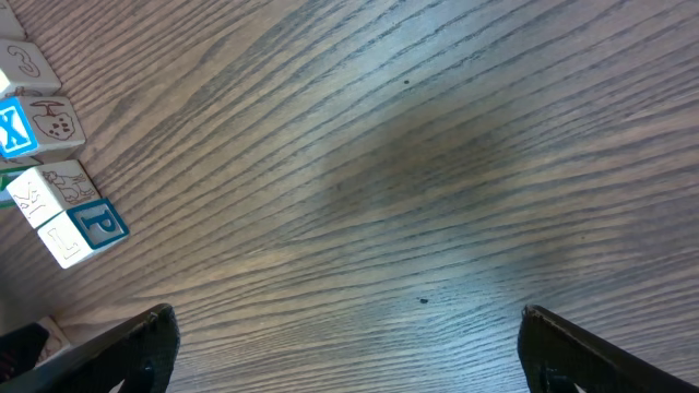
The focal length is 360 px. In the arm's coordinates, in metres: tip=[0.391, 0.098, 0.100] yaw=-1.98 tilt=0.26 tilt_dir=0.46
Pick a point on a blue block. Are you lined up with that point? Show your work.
Blue block: at (18, 140)
Where the gripper would land: (385, 208)
Gap right in the image ≈ -0.209 m
Gap up in the image ≈ 0.035 m
Image right, in the arm's axes = (cos(yaw), sin(yaw)) = (cos(-1.98), sin(-1.98)) = (-0.398, -0.917)
Image up, in the arm's axes = (-sin(yaw), cos(yaw)) = (0.917, -0.398)
Move = gap right · image right + gap up · image up = -0.209 · (-0.398, -0.917) + 0.035 · (0.917, -0.398) = (0.115, 0.178) m
Goal = tip + move = (0.391, 0.098) + (0.115, 0.178) = (0.506, 0.276) m
Distance to move = √(0.115² + 0.178²) = 0.212 m
Lined up (within 0.02 m)? 0.212 ≥ 0.02, so no
